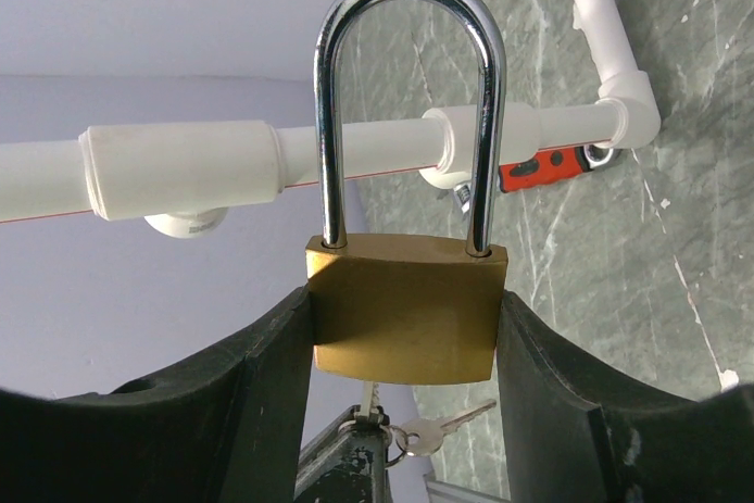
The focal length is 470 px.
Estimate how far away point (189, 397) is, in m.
0.07
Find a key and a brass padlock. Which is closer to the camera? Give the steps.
Key: pixel (423, 429), depth ≈ 18.2 cm
Brass padlock: pixel (406, 290), depth ≈ 13.2 cm
Compare the depths: 13.2 < 18.2
Closer: brass padlock
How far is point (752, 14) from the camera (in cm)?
27.2
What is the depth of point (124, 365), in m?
0.61
